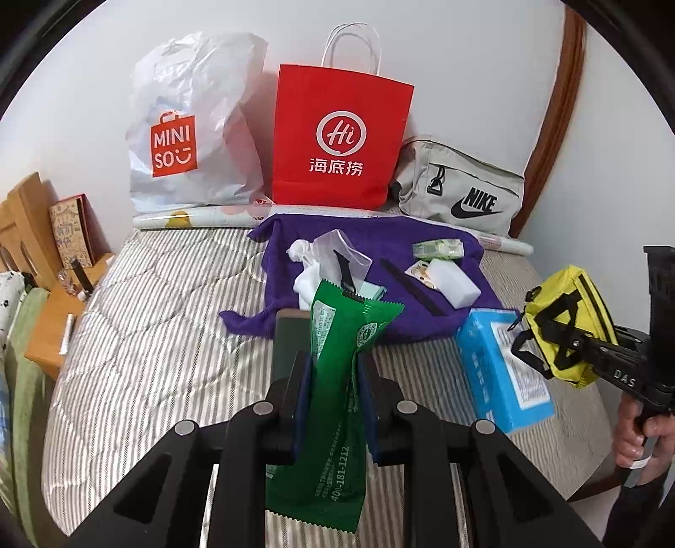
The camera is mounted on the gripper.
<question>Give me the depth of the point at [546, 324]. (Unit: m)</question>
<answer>0.170 meters</answer>
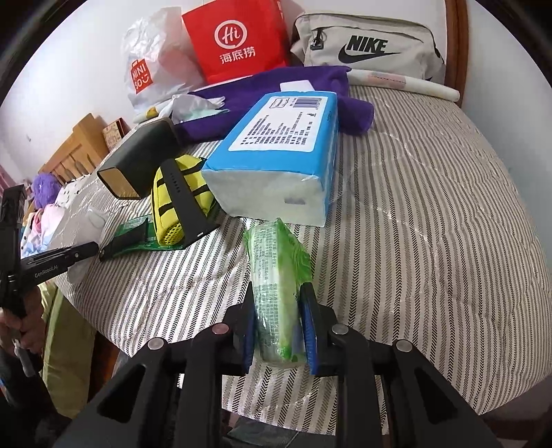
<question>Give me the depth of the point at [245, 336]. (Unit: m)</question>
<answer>0.075 meters</answer>
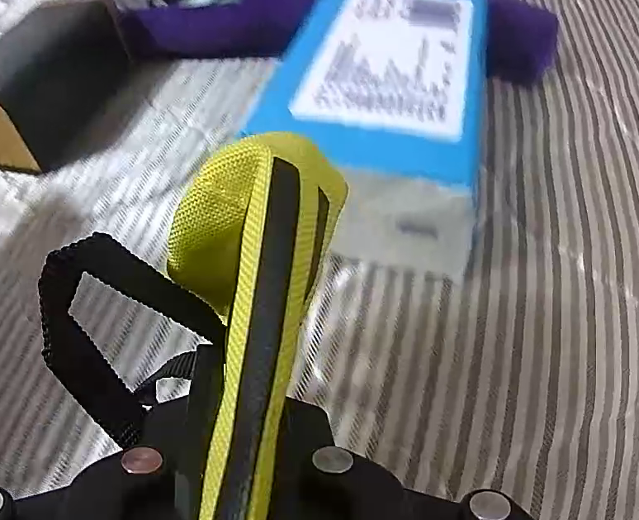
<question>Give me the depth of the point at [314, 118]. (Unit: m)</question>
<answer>0.182 meters</answer>
